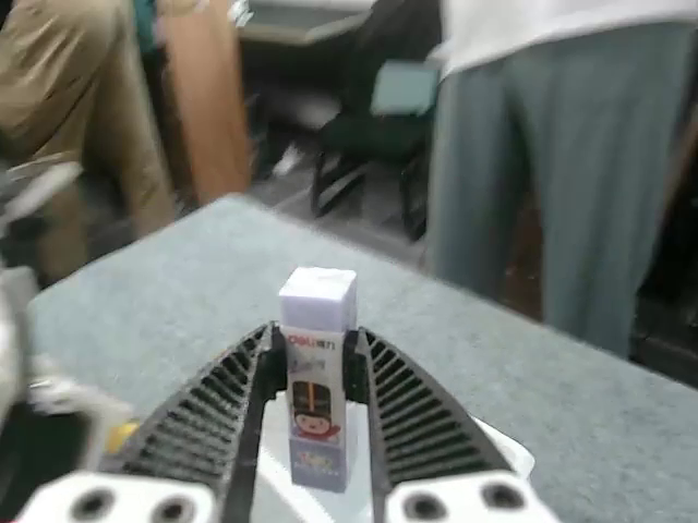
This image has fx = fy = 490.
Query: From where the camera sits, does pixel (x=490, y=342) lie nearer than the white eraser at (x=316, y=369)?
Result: nope
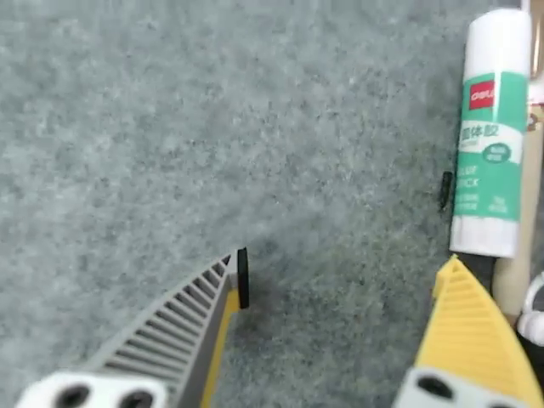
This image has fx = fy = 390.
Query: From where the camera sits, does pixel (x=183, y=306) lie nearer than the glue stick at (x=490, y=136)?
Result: yep
